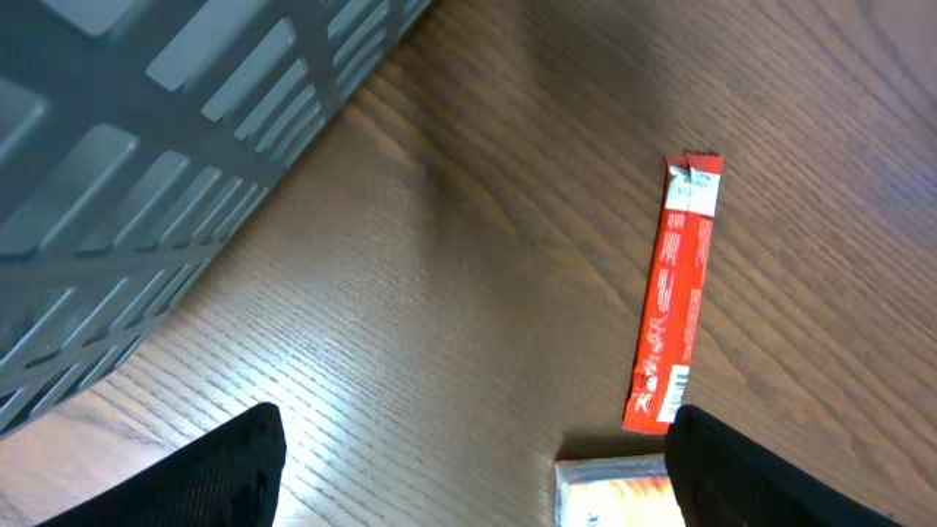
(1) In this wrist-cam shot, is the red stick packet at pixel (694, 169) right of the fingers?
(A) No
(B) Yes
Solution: B
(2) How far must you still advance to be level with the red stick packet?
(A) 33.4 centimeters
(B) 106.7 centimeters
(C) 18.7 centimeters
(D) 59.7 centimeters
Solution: C
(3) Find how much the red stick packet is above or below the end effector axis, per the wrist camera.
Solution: Up: 0.4 centimeters
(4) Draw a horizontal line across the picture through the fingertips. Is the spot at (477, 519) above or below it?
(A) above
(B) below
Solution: B
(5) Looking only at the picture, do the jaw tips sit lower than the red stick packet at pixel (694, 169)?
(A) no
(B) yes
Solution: B
